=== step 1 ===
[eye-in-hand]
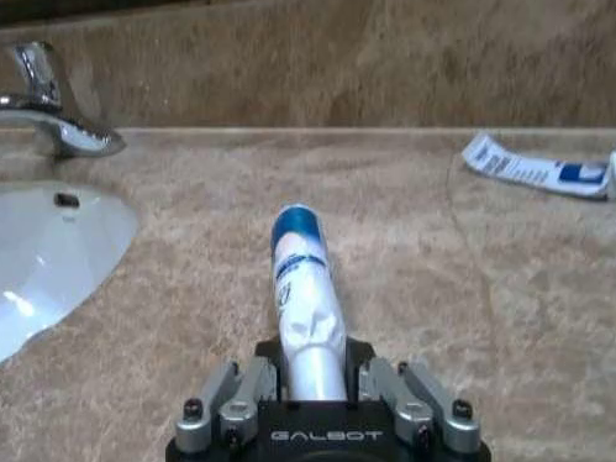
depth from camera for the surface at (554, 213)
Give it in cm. 32.6 centimetres
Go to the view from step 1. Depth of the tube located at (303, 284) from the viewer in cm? 21.9 centimetres
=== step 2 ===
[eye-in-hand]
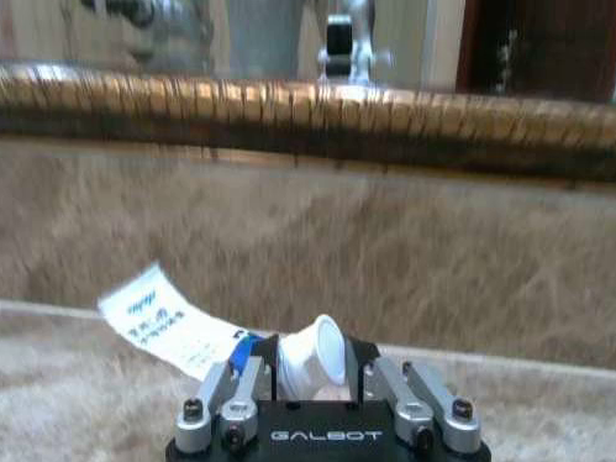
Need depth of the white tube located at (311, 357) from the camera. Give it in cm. 19.8 centimetres
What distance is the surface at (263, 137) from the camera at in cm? 33.7 centimetres
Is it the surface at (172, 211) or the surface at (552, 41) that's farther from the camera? the surface at (552, 41)
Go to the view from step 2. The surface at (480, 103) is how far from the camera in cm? 31.5 centimetres
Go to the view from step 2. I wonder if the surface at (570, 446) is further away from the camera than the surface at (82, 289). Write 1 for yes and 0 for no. 0
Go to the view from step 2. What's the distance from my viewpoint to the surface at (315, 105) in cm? 32.2 centimetres
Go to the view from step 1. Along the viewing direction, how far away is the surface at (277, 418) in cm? 13.7 centimetres
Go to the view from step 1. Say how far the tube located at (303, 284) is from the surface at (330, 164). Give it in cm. 23.3 centimetres
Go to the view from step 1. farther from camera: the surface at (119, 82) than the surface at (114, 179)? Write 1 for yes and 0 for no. 1
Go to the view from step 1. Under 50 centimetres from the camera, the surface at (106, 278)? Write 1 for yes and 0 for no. 1
